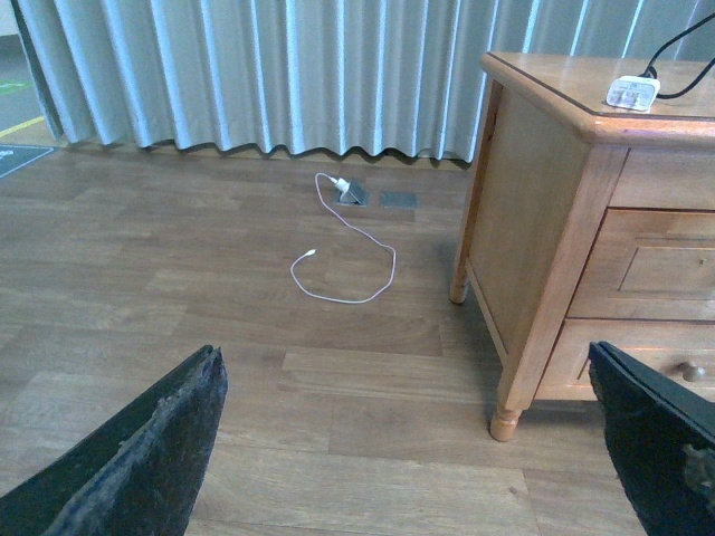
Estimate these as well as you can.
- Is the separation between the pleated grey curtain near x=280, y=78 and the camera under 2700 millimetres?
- yes
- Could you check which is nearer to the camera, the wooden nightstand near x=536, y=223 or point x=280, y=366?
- the wooden nightstand near x=536, y=223
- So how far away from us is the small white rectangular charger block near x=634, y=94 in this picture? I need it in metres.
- 0.413 metres
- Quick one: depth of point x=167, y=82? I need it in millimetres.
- 1621 millimetres
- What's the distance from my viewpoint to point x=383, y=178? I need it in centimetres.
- 167.5 centimetres
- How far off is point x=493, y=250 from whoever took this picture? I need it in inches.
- 30.0 inches
